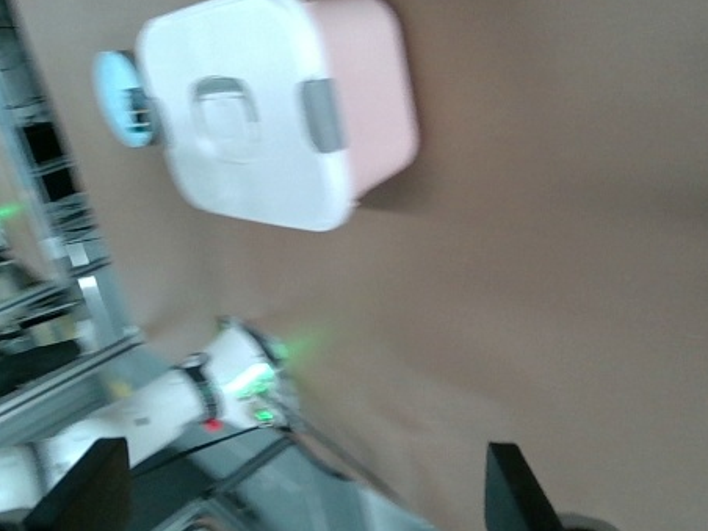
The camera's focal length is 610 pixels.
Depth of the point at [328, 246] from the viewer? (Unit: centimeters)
around 86.9cm

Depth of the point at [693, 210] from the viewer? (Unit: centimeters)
around 48.7cm

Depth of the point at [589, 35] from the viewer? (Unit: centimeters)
around 48.7cm

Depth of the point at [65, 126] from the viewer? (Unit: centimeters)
around 146.8cm

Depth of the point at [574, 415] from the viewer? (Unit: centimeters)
around 66.8cm

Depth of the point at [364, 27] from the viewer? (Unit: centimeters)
around 56.4cm

